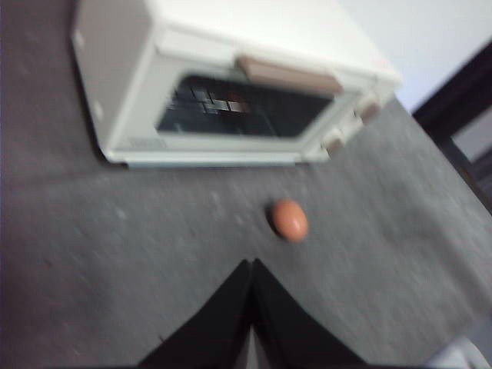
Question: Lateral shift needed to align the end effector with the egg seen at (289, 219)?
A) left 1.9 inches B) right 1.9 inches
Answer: B

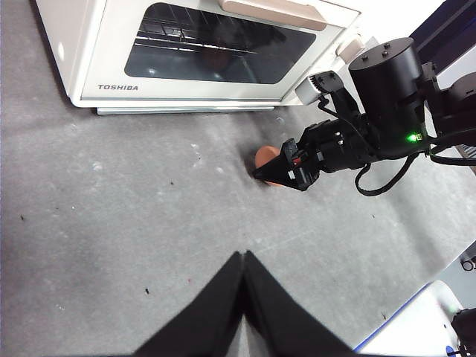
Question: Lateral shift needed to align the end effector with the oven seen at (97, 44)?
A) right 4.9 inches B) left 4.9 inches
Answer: B

